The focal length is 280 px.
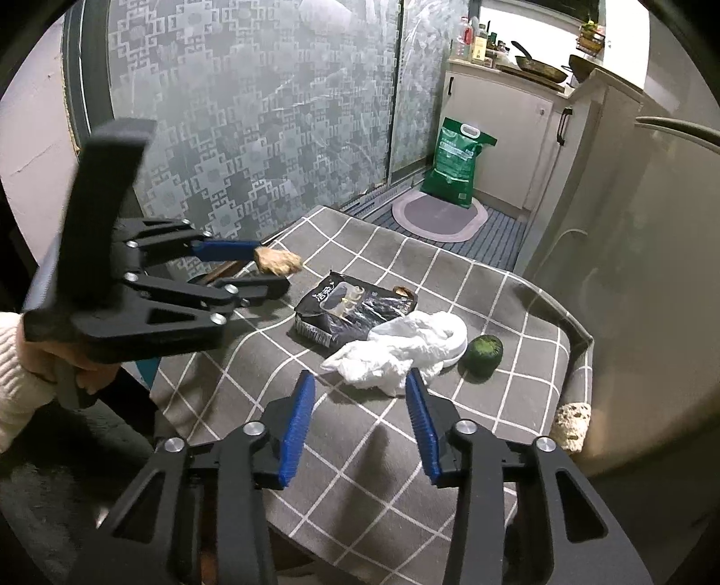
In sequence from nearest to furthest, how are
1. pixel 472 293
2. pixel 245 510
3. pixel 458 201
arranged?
1. pixel 245 510
2. pixel 472 293
3. pixel 458 201

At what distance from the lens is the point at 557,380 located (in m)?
0.157

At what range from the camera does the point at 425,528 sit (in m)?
0.109

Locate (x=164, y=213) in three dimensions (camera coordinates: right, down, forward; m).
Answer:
(-0.382, -0.177, 0.425)

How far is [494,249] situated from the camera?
1.047 metres

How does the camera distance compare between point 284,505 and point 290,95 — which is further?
point 290,95

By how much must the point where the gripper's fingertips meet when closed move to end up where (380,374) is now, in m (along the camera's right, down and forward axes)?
(0.011, 0.002, 0.017)

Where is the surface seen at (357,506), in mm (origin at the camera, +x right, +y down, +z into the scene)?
(-1, 111, 121)

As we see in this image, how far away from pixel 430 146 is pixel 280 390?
158.3 cm

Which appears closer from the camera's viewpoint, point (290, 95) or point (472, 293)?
point (472, 293)

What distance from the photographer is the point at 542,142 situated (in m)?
0.896

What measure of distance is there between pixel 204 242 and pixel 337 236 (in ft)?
0.431

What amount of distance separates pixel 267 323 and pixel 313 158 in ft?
2.171

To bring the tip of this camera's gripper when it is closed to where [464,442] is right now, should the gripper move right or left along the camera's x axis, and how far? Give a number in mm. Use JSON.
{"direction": "right", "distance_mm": 29}

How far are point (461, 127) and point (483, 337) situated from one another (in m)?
1.327

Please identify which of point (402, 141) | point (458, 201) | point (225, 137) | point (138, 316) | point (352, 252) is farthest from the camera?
point (458, 201)

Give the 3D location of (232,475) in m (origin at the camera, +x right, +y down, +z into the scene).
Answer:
(-0.030, 0.041, 0.051)

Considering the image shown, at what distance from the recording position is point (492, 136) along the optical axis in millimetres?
1039

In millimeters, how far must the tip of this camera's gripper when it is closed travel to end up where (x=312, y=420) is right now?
42

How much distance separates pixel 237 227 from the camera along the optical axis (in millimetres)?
610

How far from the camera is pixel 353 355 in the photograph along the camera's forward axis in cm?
15.0

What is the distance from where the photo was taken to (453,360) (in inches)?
7.00

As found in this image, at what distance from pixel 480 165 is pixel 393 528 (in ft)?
4.838

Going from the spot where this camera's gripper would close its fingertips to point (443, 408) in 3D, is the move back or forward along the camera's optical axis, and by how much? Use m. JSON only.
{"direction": "back", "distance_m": 0.041}

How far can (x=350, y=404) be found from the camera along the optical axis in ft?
0.489

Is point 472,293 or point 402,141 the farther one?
point 402,141

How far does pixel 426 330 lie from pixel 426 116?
140.9cm
